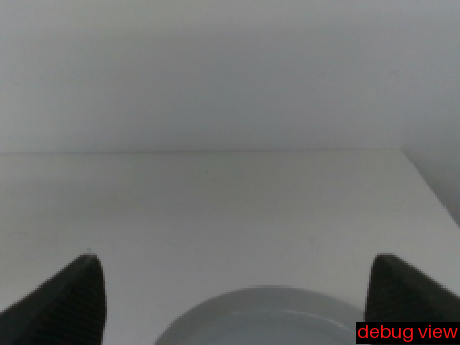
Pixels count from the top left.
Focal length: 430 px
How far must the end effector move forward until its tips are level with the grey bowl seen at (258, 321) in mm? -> 181
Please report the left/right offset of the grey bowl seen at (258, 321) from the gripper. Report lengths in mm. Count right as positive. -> 30
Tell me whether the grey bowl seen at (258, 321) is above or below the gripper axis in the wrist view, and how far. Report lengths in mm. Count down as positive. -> 155
